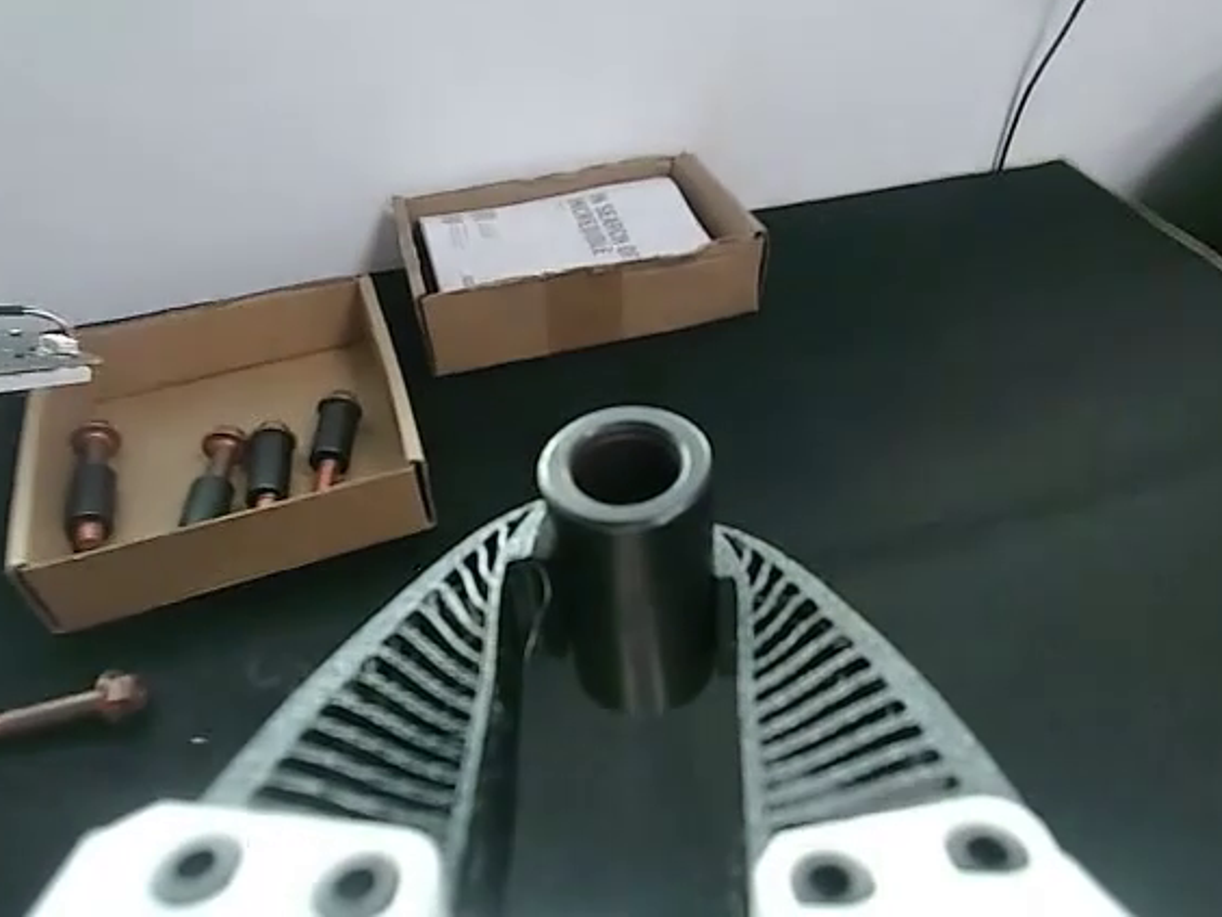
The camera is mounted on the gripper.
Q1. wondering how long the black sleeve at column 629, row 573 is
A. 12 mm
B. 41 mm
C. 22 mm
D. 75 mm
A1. B.

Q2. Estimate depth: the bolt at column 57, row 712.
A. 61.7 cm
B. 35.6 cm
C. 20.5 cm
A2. B.

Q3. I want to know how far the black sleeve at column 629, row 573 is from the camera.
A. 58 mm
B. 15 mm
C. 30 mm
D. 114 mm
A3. D.

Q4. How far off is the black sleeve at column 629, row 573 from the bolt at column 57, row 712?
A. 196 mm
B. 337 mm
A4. B.

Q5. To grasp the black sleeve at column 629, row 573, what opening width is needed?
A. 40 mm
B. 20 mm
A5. B.

